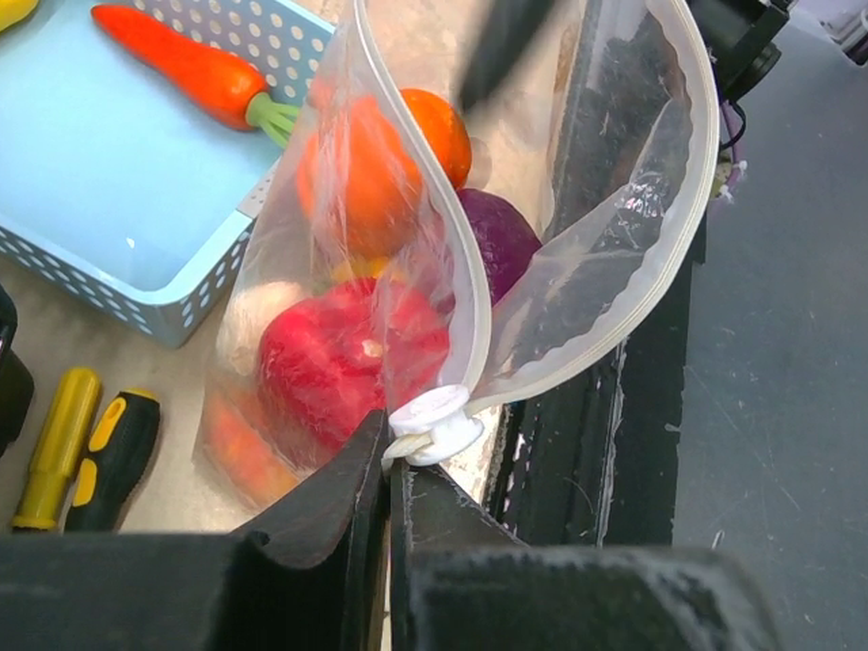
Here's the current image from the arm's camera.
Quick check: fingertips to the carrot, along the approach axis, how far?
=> To be level with the carrot, the gripper must still advance 286 millimeters.
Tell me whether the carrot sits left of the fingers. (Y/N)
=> Y.
